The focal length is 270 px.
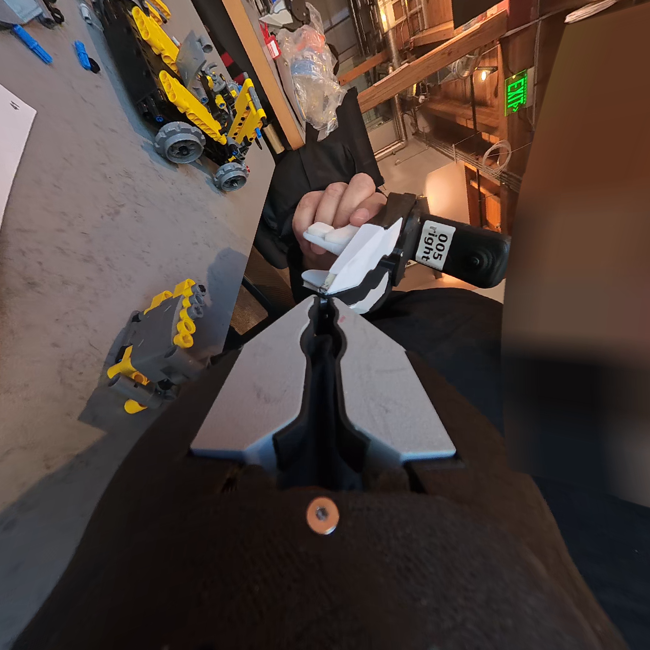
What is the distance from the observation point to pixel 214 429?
0.226 feet

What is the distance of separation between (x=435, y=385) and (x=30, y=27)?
29.2 centimetres

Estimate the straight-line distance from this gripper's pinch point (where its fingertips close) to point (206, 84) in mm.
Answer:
267

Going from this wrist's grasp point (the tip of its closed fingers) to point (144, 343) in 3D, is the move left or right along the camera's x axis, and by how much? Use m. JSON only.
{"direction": "left", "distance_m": 0.084}

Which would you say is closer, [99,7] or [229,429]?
[229,429]

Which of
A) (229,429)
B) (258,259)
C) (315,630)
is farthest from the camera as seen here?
(258,259)

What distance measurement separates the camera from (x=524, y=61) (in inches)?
118.68

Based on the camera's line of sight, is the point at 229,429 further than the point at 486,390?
No

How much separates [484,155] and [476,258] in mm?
4777

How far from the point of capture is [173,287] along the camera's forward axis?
191 millimetres

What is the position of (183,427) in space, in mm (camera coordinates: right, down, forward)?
(-36, 26, 69)

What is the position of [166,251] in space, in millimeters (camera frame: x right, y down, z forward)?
(-115, -53, 198)

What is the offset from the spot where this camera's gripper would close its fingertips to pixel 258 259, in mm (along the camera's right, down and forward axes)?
(-108, -92, 291)

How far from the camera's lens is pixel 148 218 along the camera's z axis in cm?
19.3

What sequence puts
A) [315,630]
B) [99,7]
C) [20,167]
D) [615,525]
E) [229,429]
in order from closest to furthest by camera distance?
[315,630] → [229,429] → [20,167] → [615,525] → [99,7]

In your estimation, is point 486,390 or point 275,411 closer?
point 275,411

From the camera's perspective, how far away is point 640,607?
6.32 inches

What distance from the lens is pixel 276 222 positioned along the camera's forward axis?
107.6 centimetres

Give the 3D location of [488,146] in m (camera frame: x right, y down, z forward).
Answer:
(2.471, -2.702, 4.133)

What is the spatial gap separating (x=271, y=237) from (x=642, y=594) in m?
1.154

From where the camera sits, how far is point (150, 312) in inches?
5.59

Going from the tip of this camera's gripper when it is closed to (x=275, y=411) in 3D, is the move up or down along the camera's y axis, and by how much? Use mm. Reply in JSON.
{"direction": "down", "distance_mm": 38}

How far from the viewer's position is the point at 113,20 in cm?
20.5

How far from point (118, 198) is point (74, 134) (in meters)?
0.038

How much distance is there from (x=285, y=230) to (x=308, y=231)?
912mm

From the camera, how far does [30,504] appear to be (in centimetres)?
9.2

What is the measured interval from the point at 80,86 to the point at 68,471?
23.3 centimetres
